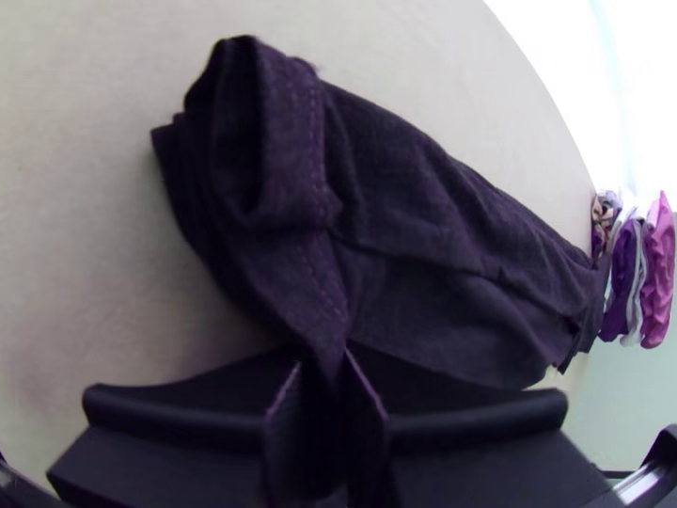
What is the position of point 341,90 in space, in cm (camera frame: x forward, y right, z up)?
(12.0, 0.2, 6.6)

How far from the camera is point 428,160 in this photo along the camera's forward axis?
5.80 inches

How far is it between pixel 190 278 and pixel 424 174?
107mm

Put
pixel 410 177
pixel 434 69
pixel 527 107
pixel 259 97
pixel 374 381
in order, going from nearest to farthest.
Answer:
pixel 374 381
pixel 259 97
pixel 410 177
pixel 434 69
pixel 527 107

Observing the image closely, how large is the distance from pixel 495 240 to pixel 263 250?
14.9 cm

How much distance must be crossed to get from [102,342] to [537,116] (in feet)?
1.30

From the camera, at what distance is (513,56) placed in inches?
10.02

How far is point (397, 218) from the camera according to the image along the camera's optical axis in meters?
0.13

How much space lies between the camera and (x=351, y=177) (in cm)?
11.8

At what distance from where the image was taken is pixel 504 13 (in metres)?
0.26

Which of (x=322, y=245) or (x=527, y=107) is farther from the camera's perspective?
(x=527, y=107)

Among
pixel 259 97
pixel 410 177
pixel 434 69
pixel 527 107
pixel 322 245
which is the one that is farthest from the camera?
pixel 527 107

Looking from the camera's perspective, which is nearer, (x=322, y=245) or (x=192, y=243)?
(x=192, y=243)

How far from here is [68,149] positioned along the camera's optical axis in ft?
0.21

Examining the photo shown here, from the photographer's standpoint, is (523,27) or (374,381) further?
(523,27)

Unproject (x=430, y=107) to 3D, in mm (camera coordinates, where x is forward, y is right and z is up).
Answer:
(159, 50, 79)

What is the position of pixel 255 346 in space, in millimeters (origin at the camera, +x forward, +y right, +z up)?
(103, -28, -31)

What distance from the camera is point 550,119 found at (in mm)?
322

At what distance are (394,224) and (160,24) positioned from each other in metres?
0.12

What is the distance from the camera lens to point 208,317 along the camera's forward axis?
9.4 centimetres

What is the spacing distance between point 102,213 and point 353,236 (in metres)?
0.09

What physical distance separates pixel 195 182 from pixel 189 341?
0.05 metres

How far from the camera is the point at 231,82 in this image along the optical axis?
0.08 m
